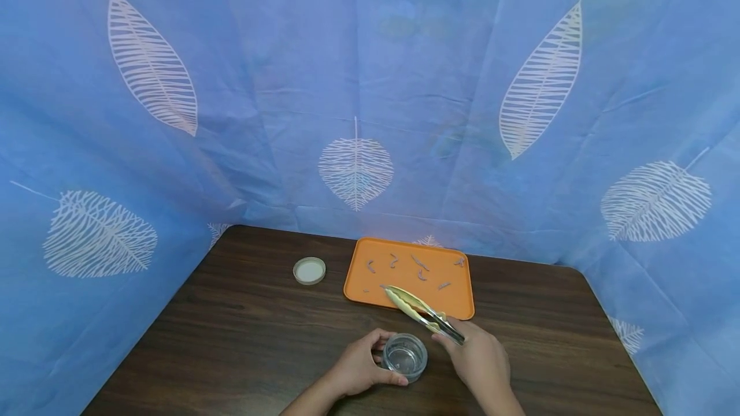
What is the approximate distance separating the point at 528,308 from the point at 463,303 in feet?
0.475

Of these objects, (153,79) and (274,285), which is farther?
(274,285)

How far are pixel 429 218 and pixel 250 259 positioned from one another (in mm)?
474

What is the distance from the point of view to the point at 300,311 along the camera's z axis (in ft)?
2.012

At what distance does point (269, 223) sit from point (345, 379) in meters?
0.498

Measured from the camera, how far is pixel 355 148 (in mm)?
563

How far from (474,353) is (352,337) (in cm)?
24.9

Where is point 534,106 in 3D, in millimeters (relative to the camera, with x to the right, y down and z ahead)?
(275, -181, 439)

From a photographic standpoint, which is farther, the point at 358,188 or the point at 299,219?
the point at 299,219

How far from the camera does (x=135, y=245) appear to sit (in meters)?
0.493

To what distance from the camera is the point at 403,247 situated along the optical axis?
76.1 cm

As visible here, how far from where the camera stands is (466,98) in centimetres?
44.7

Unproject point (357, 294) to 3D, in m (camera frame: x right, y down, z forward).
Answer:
(-0.009, 0.225, 0.651)

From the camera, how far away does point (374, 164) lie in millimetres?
593

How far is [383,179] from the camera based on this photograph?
617 mm

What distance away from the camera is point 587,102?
440 millimetres

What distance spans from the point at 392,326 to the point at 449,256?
26.7 cm

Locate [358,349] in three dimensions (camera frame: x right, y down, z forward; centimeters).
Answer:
(-0.7, 27.5, 48.4)

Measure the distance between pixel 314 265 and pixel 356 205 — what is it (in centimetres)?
19.7

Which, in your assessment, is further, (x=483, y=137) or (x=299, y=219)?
(x=299, y=219)

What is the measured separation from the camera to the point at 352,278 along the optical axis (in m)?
0.683
